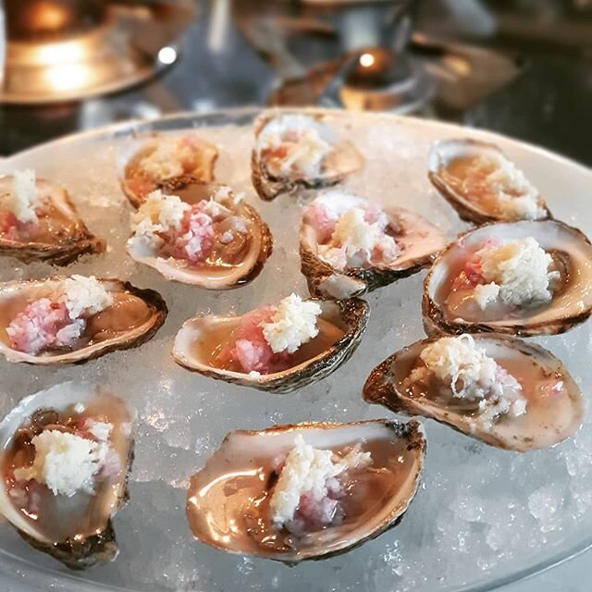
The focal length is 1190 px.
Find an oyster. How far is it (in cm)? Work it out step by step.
Location: (255, 481)
Opposite edges: (187, 512), (422, 464)
Apparent size = √((422 - 187)² + (512 - 464)²) = 240 px
Actual size ≈ 8.0 cm
Depth = focal length × actual size / apparent size = 1190 × 8.0 / 240 = 39.7 cm
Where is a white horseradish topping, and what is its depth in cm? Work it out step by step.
Location: (473, 376)
Opposite edges: (428, 345), (524, 411)
Apparent size = √((524 - 428)² + (411 - 345)²) = 116 px
Actual size ≈ 4.0 cm
Depth = focal length × actual size / apparent size = 1190 × 4.0 / 116 = 41.0 cm
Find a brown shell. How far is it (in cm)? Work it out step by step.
Location: (277, 432)
Opposite edges: (187, 510), (422, 463)
Apparent size = √((422 - 187)² + (510 - 463)²) = 240 px
Actual size ≈ 8.0 cm
Depth = focal length × actual size / apparent size = 1190 × 8.0 / 240 = 39.7 cm
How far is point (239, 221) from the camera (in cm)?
48.0
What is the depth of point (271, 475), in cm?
39.6
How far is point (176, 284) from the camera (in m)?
0.46
